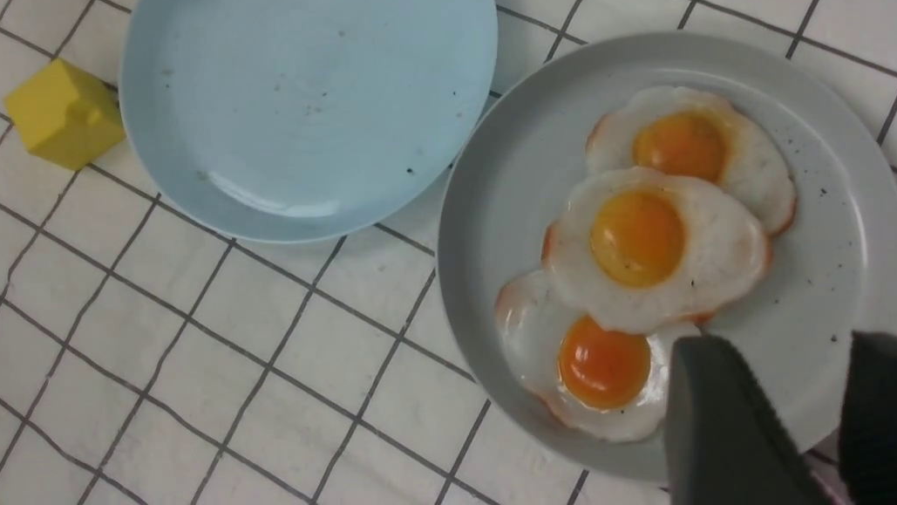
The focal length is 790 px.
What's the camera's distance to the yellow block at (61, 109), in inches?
About 14.8 in

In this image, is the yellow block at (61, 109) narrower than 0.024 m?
No

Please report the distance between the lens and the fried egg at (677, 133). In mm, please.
About 336 mm

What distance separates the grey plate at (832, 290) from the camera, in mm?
About 317 mm

